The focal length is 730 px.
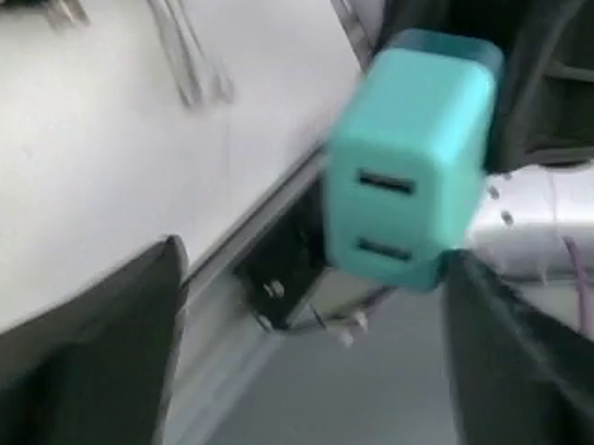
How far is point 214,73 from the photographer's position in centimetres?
55.8

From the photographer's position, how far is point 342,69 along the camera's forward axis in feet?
2.48

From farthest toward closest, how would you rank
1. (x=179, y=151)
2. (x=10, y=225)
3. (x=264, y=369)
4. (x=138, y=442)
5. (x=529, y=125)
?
(x=264, y=369) > (x=179, y=151) > (x=10, y=225) > (x=529, y=125) > (x=138, y=442)

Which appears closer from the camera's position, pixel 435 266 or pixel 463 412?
pixel 463 412

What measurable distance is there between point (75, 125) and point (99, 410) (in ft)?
1.40

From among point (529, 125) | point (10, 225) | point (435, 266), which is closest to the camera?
point (435, 266)

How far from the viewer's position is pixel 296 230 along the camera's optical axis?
627 millimetres

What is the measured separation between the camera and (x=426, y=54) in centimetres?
15.3

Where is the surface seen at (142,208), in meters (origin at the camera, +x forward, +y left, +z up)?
(0.532, 0.111, 0.011)

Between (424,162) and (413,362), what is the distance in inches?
26.86

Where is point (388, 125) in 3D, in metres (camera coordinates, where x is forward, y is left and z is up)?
(0.137, -0.018, 0.019)

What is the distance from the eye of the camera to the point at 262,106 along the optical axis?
0.65 meters

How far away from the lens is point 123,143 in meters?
0.53

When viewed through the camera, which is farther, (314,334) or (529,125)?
(314,334)

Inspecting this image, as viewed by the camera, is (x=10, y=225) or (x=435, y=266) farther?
(x=10, y=225)

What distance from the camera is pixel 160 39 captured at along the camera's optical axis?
22.29 inches

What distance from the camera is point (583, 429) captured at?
0.07m

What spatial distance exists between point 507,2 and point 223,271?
39.4cm

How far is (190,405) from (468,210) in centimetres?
42.3

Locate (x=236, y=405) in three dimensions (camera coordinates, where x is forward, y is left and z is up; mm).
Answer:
(579, 46, -141)

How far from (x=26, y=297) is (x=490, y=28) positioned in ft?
1.12

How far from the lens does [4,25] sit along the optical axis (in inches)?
18.40

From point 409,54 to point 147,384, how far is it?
0.278 ft
